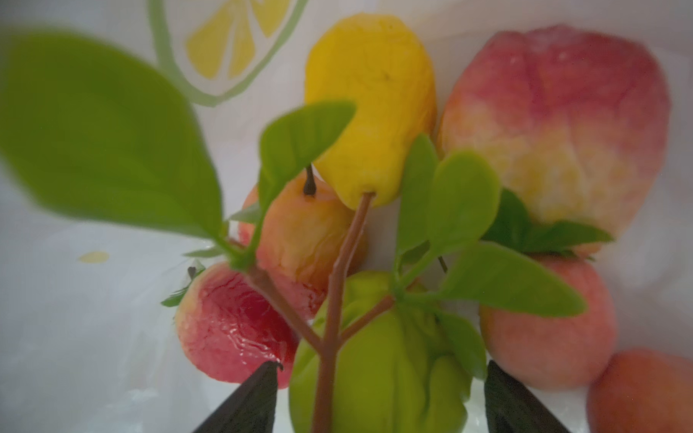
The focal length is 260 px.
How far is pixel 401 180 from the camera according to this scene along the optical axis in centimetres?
8.8

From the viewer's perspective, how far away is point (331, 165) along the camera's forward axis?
0.09 metres

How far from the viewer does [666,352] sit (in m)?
0.07

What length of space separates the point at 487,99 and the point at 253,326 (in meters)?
0.12

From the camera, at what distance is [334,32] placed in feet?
0.28

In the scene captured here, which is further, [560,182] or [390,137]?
[390,137]

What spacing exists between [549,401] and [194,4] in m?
0.30

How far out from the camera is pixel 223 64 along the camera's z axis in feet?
0.62

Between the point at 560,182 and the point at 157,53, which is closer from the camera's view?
the point at 560,182

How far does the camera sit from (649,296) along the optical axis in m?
0.07

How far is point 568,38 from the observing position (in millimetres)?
60

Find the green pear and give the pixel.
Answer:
(384, 407)

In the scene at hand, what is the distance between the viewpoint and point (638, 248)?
7.2cm

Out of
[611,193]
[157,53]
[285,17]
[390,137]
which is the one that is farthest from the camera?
[157,53]

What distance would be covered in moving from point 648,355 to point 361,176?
98 millimetres

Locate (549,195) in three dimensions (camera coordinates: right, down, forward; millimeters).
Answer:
(51, -5, 60)

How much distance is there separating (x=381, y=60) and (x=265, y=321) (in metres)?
0.11

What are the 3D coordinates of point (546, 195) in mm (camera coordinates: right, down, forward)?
(51, -5, 61)
